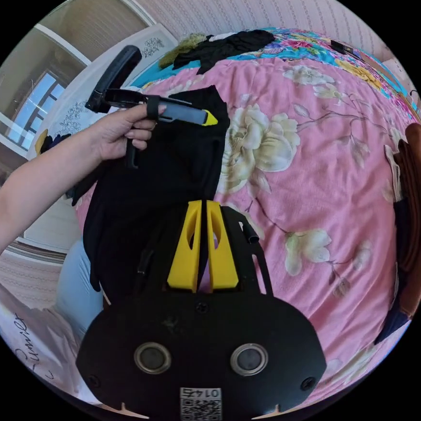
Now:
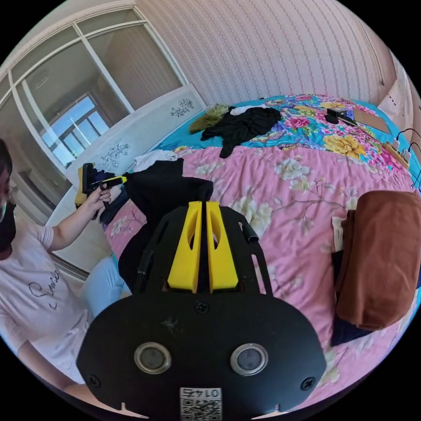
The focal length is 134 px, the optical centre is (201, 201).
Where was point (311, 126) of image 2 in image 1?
[316, 48]
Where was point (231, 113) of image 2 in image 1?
[210, 40]
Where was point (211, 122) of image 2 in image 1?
[185, 51]
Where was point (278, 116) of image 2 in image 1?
[272, 37]
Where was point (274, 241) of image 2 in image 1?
[315, 178]
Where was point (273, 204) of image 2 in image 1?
[295, 116]
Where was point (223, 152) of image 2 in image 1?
[201, 69]
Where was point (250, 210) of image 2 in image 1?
[257, 124]
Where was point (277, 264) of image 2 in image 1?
[331, 223]
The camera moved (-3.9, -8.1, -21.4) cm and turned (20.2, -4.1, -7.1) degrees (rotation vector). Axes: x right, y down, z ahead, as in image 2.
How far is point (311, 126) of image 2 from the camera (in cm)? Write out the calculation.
In image 1: (316, 48)
Lens distortion: too large to triangulate
Estimated depth ≈ 60.2 cm
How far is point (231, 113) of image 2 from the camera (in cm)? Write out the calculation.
In image 1: (210, 40)
Lens distortion: too large to triangulate
Estimated depth ≈ 119.3 cm
